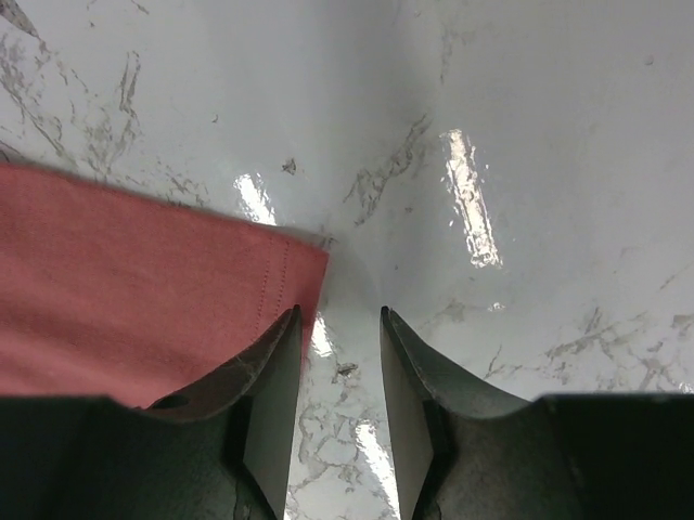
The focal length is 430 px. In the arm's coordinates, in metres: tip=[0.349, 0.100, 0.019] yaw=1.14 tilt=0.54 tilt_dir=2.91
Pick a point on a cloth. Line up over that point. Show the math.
Cloth: pixel (131, 293)
Where the gripper would land: (342, 310)
Offset right in the image: about -0.079 m
Offset up in the image: about 0.005 m
Image right, in the arm's axes = (cos(yaw), sin(yaw)) = (cos(1.14), sin(1.14)) = (0.418, 0.909)
Image up, in the arm's axes = (-sin(yaw), cos(yaw)) = (-0.909, 0.418)
Move = offset right * image right + offset up * image up = -0.079 * (0.418, 0.909) + 0.005 * (-0.909, 0.418) = (-0.038, -0.070) m
Goal = tip + move = (0.349, 0.100) + (-0.038, -0.070) = (0.311, 0.030) m
Length of the move = sqrt((-0.038)^2 + (-0.070)^2) = 0.080 m
Lined up to begin with (within 0.02 m)? 0.080 >= 0.02, so no
